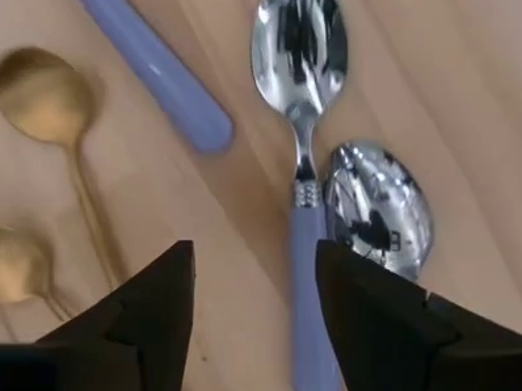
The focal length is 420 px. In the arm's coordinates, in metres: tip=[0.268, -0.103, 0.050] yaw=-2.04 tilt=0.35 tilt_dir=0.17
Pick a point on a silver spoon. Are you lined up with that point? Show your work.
Silver spoon: at (379, 221)
Going straight down, the gripper lands at: (280, 218)
Error right in the picture ≈ 0.036 m
Error up in the picture ≈ 0.002 m
Picture right, in the arm's axes = (cos(yaw), sin(yaw)) = (cos(-2.04), sin(-2.04)) = (-0.452, -0.892)
Picture up, in the arm's axes = (-sin(yaw), cos(yaw)) = (0.892, -0.452)
Move = error right * picture right + error up * picture up = 0.036 * (-0.452, -0.892) + 0.002 * (0.892, -0.452) = (-0.014, -0.033) m
Target = tip + move = (0.268, -0.103) + (-0.014, -0.033) = (0.254, -0.136) m
Length of the move = sqrt((-0.014)^2 + (-0.033)^2) = 0.036 m
Lined up (within 0.02 m)? 0.036 >= 0.02, so no
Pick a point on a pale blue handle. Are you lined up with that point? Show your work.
Pale blue handle: at (193, 112)
Going straight down, the gripper lands at: (280, 218)
Error right in the picture ≈ -0.033 m
Error up in the picture ≈ 0.041 m
Picture right, in the arm's axes = (cos(yaw), sin(yaw)) = (cos(-2.04), sin(-2.04)) = (-0.452, -0.892)
Picture up, in the arm's axes = (-sin(yaw), cos(yaw)) = (0.892, -0.452)
Move = error right * picture right + error up * picture up = -0.033 * (-0.452, -0.892) + 0.041 * (0.892, -0.452) = (0.051, 0.011) m
Target = tip + move = (0.268, -0.103) + (0.051, 0.011) = (0.319, -0.092) m
Length of the move = sqrt(0.051^2 + 0.011^2) = 0.052 m
Lined up (within 0.02 m)? 0.052 >= 0.02, so no
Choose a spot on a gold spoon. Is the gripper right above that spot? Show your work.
Gold spoon: at (1, 259)
Going straight down, the gripper lands at: (280, 218)
Error right in the picture ≈ -0.114 m
Error up in the picture ≈ -0.019 m
Picture right, in the arm's axes = (cos(yaw), sin(yaw)) = (cos(-2.04), sin(-2.04)) = (-0.452, -0.892)
Picture up, in the arm's axes = (-sin(yaw), cos(yaw)) = (0.892, -0.452)
Move = error right * picture right + error up * picture up = -0.114 * (-0.452, -0.892) + (-0.019) * (0.892, -0.452) = (0.035, 0.110) m
Target = tip + move = (0.268, -0.103) + (0.035, 0.110) = (0.303, 0.007) m
Length of the move = sqrt(0.035^2 + 0.110^2) = 0.115 m
Lined up (within 0.02 m)? 0.115 >= 0.02, so no
